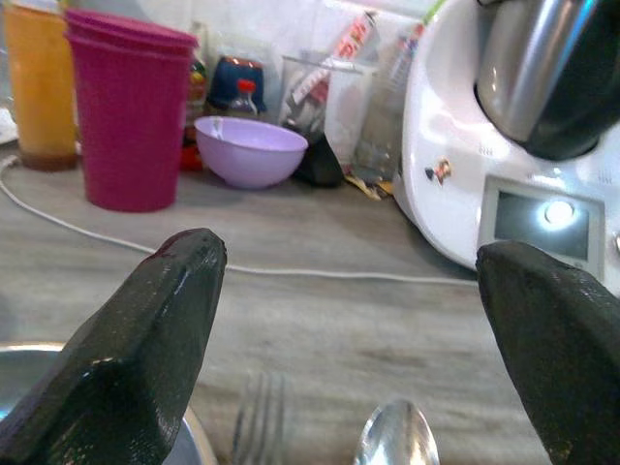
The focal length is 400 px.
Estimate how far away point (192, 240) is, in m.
0.088
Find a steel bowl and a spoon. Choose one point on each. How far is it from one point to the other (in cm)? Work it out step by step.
Steel bowl: pixel (19, 363), depth: about 17.1 cm
Spoon: pixel (397, 437), depth: about 18.8 cm
Gap across the image: about 17.3 cm
Depth gap = 18.8 - 17.1 = 1.7 cm
Distance = sqrt(gap across the image^2 + depth gap^2) = sqrt(17.3^2 + 1.7^2) = 17.4 cm
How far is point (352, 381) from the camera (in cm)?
23.4
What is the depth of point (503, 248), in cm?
9.3
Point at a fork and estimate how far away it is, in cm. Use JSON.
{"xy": [257, 426], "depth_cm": 19.3}
